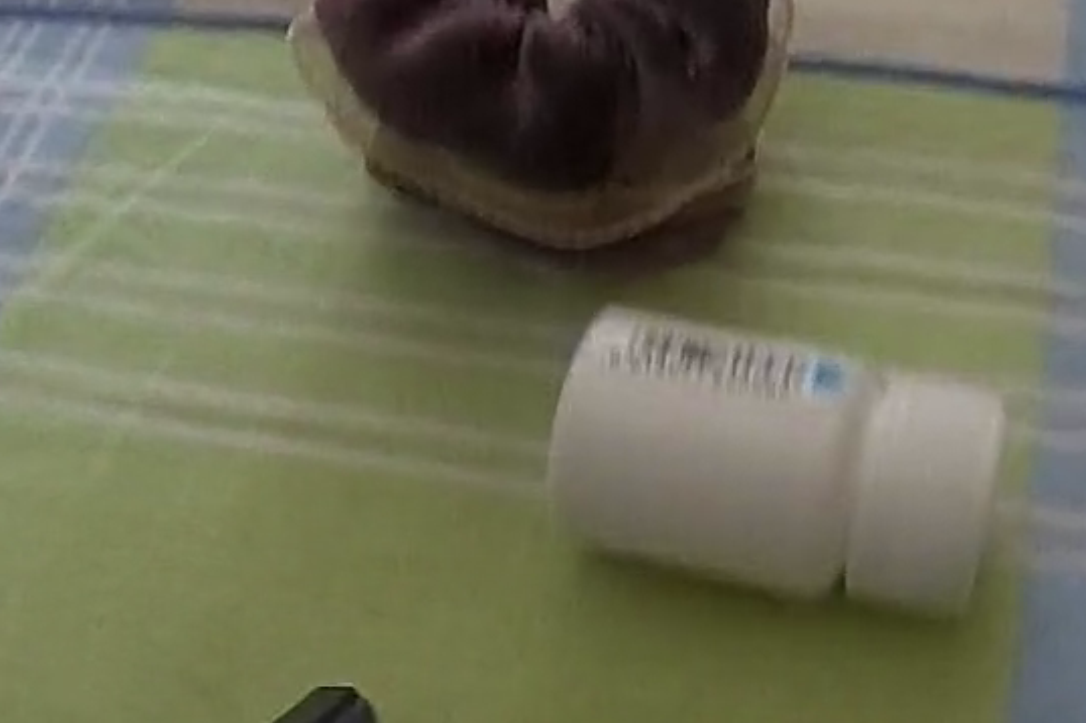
If someone pokes the right side of the white bottle at (739, 457) from the camera's perspective, does it slide farther or closer with respect to the dark purple scrunchie? Return JSON. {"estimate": "closer"}
If a caption for this image read 'the dark purple scrunchie is on the left, the white bottle at (739, 457) is on the right', would the caption contain an error? Return JSON. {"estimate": "no"}
